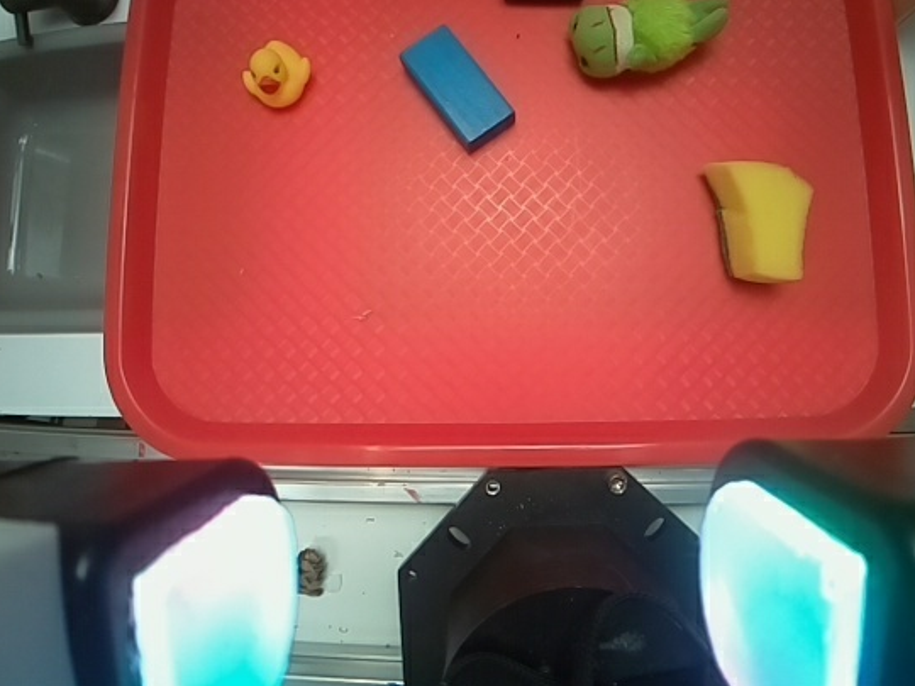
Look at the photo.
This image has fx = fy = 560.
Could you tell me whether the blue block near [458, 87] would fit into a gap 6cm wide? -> Yes
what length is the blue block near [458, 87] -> Approx. 6.5cm
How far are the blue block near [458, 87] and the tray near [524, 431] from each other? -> Approx. 17.7cm
